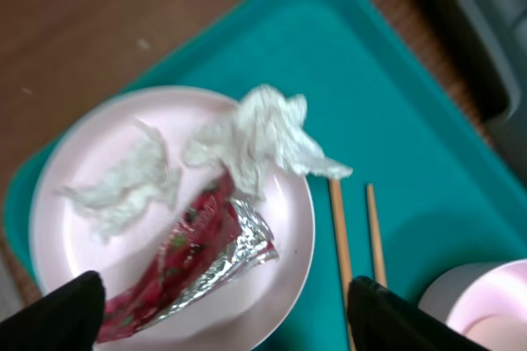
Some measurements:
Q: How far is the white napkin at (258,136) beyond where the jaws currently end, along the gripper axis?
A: About 11.0 cm
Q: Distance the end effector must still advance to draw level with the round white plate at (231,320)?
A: About 8.3 cm
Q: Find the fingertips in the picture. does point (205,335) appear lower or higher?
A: Lower
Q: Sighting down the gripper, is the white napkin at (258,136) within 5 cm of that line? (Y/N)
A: Y
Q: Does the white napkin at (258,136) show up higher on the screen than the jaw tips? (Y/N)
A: Y
